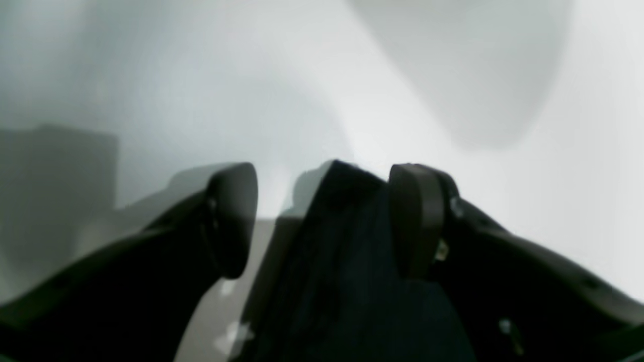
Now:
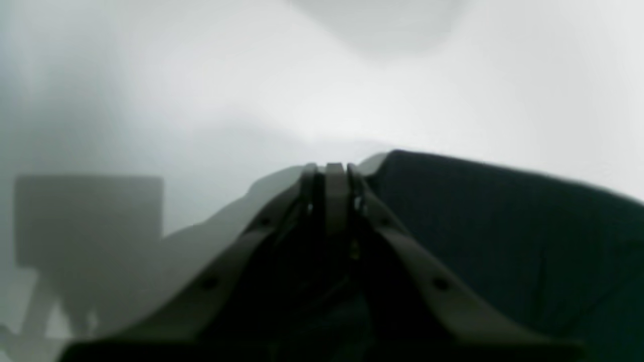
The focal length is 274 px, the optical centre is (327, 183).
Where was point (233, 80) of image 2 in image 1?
[346, 147]
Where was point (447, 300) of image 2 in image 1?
on the gripper
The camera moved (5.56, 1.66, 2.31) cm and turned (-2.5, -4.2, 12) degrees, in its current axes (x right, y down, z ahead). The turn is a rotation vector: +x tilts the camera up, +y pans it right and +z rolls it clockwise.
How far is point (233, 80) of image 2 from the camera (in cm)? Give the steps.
Same point in image 1: (346, 147)
Lens distortion: small
Corrected for the turn = (346, 147) rotated by (2.5, 4.2, -12) degrees = (357, 129)
Disparity in x = 357 - 233 = 124 px
Pixels from centre = 357 - 327 = 30 px
Depth = (focal length * move right - pixels from centre * move ahead) / disparity = (274 * 5.56 - 30 * 2.31) / 124 = (1523.44 - 69.3) / 124 = 1454.14 / 124 = 11.7 cm
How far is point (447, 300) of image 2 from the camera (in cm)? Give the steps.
Same point in image 1: it moves with the camera, so can't triangulate
Estimated depth ≈ 5.7 cm
